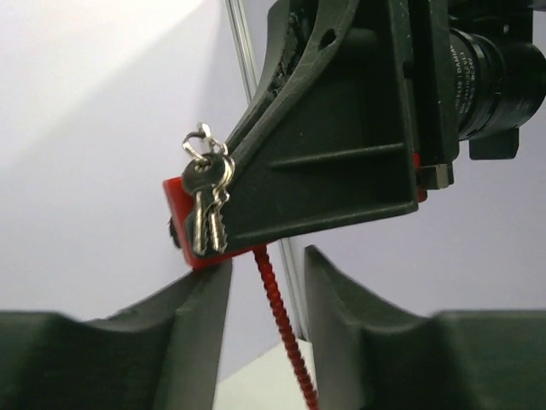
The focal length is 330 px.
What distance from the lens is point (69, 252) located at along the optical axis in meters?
0.566

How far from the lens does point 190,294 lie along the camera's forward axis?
89mm

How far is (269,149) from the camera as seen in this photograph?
106 millimetres

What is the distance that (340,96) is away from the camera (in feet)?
0.373

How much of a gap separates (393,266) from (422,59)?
60.0 centimetres

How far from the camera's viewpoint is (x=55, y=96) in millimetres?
577

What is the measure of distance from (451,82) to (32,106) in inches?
25.90

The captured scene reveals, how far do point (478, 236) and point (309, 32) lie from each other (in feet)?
1.703

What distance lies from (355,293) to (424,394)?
5.1cm

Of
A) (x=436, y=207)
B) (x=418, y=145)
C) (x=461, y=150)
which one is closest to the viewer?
(x=418, y=145)

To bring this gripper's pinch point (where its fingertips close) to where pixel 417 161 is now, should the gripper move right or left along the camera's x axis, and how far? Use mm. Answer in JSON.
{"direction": "right", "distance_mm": 58}

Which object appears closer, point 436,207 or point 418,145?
point 418,145

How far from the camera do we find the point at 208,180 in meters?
0.097

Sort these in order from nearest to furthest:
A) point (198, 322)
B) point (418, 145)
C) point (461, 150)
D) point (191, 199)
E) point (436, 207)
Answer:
point (198, 322), point (191, 199), point (418, 145), point (461, 150), point (436, 207)

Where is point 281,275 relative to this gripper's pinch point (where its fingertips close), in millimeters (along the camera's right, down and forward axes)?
(20, 155, 727)

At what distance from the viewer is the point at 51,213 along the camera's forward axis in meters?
0.555

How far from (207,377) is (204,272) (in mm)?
31

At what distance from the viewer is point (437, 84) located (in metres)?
0.116

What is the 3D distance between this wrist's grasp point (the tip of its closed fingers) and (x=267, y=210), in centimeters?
4.7

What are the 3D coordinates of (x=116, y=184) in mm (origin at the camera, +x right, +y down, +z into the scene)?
(-300, -47, 625)

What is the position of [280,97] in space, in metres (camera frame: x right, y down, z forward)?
(0.002, -0.037, 0.108)

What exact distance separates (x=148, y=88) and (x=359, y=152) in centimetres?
67.8

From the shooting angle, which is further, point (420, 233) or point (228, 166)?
point (420, 233)

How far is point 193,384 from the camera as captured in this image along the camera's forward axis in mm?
76

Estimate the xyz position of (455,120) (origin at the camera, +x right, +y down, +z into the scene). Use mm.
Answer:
(66, -33, 121)

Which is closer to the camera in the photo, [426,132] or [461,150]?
[426,132]

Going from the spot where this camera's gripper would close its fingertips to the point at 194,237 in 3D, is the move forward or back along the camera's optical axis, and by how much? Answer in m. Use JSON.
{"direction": "back", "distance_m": 0.053}
